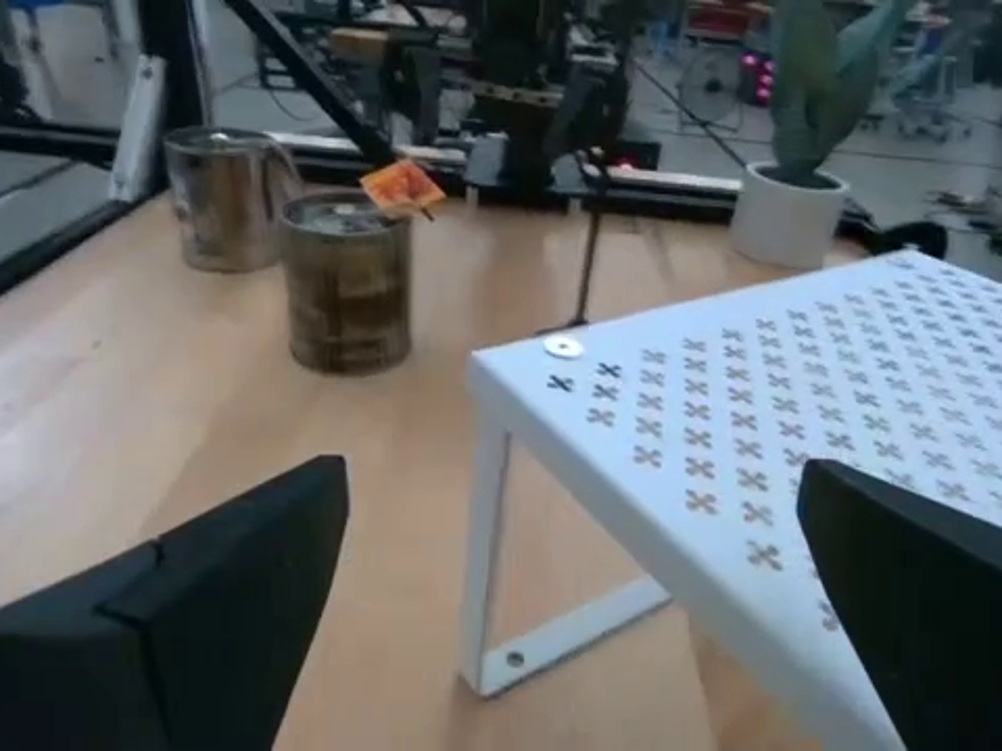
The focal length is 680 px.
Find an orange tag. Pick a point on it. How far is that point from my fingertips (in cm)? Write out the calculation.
Where the fingertips would meet: pixel (584, 486), depth ≈ 10.9 cm
Orange tag: pixel (399, 186), depth ≈ 41.1 cm
Forward = object depth - fingertip depth = 41.1 - 10.9 = 30.2 cm
Right of the fingertips ≈ -8.3 cm
Down from the fingertips ≈ -13.0 cm
Straight-line distance = √(forward² + right² + down²) = √(30.2² + (-8.3)² + (-13.0)²) = 33.9 cm
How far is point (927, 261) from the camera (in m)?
0.274
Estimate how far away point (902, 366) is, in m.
0.197
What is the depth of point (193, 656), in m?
0.065
